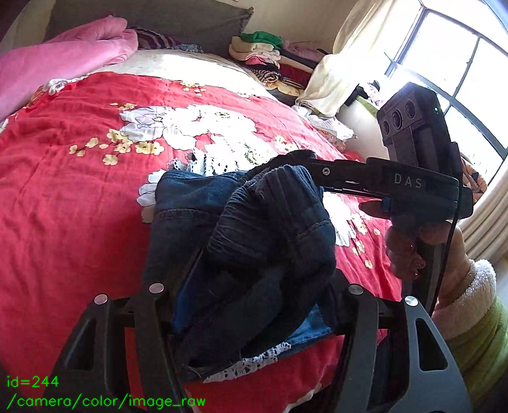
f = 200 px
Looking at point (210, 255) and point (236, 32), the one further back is point (236, 32).
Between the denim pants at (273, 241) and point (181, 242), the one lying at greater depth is point (181, 242).
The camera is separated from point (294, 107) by 147.2 centimeters.
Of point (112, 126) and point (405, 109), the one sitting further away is point (112, 126).
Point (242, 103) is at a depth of 54.8 centimeters.
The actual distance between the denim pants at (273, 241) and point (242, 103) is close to 56.1 centimeters.
